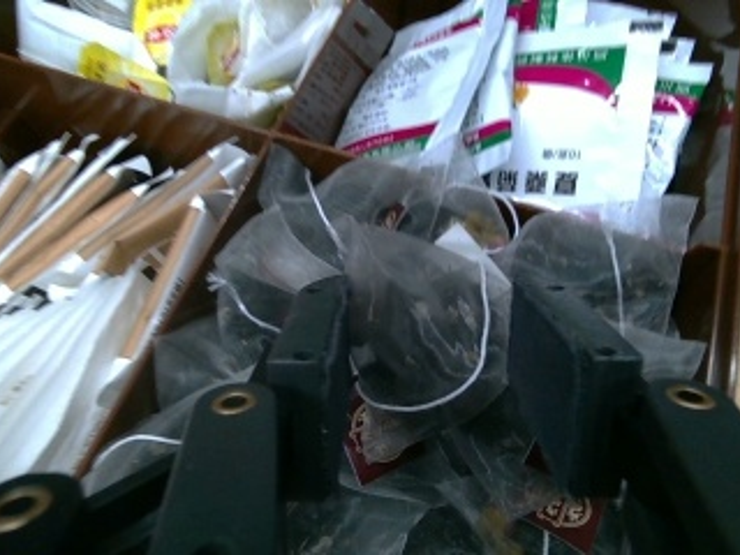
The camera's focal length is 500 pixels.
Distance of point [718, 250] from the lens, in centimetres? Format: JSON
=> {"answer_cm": 11.9}
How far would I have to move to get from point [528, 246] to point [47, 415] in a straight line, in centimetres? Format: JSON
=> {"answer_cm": 12.5}
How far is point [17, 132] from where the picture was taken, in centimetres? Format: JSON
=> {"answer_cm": 18.4}
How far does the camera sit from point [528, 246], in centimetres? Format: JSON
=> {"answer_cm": 12.9}
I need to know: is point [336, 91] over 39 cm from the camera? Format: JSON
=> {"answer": false}
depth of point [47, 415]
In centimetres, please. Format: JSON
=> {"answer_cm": 12.2}
